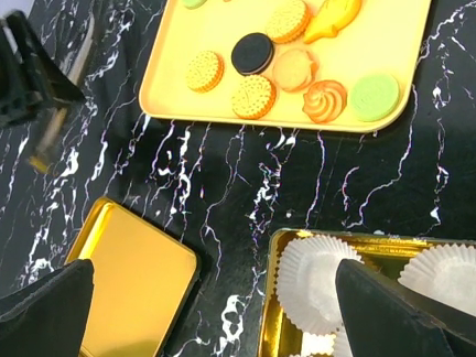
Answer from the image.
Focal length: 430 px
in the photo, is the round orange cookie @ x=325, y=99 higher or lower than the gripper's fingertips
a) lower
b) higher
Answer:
b
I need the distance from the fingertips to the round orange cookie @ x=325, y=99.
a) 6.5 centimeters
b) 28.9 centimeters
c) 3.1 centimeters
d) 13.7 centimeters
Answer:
b
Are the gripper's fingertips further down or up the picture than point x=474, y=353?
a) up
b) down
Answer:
a
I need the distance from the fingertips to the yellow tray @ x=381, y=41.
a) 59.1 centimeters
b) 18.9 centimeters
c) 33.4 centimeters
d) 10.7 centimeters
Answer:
c
